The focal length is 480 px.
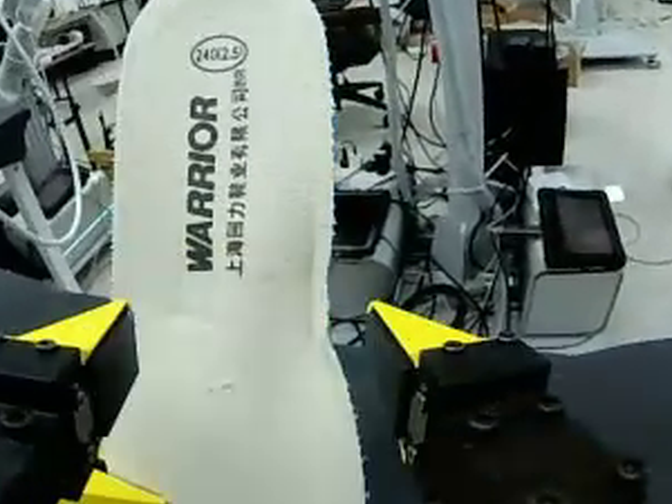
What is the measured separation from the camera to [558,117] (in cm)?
128.2

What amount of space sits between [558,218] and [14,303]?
107.2cm

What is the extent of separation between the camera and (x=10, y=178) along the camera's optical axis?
118.4 cm

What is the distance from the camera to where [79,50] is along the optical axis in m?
1.95

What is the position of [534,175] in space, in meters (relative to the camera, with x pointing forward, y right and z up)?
(1.208, 0.546, 0.179)

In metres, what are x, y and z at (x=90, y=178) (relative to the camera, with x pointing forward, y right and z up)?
(1.659, -0.953, 0.261)

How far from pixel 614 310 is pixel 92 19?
5.72 metres

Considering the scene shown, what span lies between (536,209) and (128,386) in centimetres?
113.2

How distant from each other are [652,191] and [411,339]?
1.97 meters

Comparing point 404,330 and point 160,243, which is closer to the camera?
point 404,330

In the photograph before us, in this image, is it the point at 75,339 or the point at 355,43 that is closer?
the point at 75,339

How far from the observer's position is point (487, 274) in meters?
1.21

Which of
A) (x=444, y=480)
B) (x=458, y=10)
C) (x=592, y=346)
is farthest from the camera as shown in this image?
(x=592, y=346)

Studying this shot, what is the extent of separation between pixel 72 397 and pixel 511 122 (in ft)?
4.71

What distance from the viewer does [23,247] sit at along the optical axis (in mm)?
1546

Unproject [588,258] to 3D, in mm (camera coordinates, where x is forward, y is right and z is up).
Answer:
(940, 553, -44)

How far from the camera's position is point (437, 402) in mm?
82

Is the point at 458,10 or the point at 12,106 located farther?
the point at 12,106

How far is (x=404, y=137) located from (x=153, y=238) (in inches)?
42.06

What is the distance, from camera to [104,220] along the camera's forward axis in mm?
1731

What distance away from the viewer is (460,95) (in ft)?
3.01

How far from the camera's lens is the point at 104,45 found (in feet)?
15.55

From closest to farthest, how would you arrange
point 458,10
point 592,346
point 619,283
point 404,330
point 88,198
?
1. point 404,330
2. point 458,10
3. point 619,283
4. point 592,346
5. point 88,198
